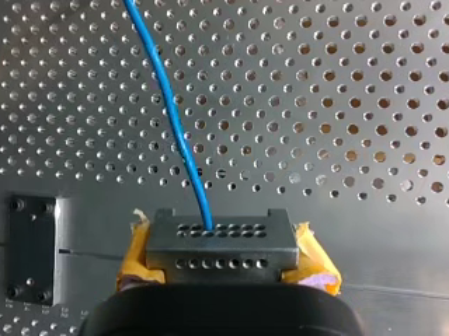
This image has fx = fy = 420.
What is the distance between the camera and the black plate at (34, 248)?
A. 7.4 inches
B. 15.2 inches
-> B. 15.2 inches
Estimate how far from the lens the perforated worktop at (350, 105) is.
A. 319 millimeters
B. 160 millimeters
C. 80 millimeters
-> A. 319 millimeters
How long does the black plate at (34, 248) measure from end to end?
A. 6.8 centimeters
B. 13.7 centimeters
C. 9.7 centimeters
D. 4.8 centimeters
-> C. 9.7 centimeters
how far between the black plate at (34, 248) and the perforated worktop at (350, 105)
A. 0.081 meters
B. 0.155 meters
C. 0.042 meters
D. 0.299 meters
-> D. 0.299 meters
